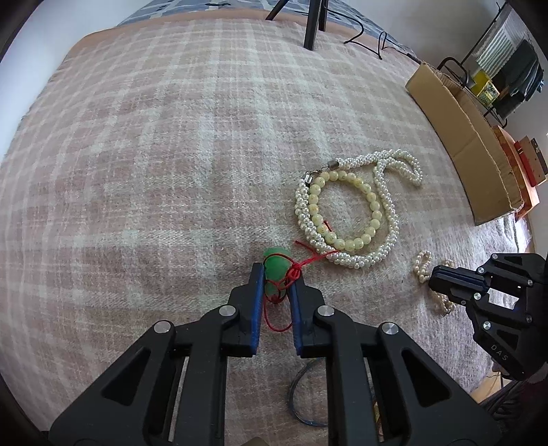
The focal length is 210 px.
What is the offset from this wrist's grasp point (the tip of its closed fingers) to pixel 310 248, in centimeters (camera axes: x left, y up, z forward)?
(-2.3, 1.4, 0.4)

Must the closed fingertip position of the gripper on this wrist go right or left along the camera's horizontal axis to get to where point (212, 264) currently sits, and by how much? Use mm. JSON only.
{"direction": "left", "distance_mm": 37}

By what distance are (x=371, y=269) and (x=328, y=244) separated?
0.128 feet

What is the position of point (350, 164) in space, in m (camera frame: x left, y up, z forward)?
(-0.060, 0.041, 0.157)

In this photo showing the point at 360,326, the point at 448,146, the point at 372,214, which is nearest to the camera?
the point at 360,326

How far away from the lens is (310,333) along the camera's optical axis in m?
0.070

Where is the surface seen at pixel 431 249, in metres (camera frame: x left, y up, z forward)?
(-0.145, -0.030, 0.155)

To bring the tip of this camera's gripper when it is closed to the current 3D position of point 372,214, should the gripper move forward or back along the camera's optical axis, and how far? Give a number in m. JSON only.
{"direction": "forward", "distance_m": 0.019}

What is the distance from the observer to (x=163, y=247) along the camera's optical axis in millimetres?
116

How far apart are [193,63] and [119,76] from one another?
0.318 ft

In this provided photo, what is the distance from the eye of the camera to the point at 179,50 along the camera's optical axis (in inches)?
7.48

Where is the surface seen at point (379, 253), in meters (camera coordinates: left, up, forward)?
(-0.074, -0.026, 0.136)

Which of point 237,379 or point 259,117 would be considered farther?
point 259,117

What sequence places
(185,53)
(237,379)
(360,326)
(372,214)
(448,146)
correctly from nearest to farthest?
(360,326) < (237,379) < (372,214) < (185,53) < (448,146)

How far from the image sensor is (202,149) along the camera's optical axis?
0.470ft

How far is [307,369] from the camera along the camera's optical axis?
0.108 m

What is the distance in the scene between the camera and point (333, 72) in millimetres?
220

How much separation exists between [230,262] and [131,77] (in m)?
0.237

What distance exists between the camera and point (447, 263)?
155mm

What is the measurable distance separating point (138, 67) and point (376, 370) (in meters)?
0.335

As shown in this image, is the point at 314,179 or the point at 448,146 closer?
the point at 314,179

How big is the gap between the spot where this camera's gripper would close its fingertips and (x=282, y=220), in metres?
0.034

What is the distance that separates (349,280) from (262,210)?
75 millimetres

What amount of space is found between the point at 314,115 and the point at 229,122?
0.078 m

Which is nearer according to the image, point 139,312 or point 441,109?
point 139,312

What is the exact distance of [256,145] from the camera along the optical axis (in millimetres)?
153

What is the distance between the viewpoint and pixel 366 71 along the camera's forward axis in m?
0.249
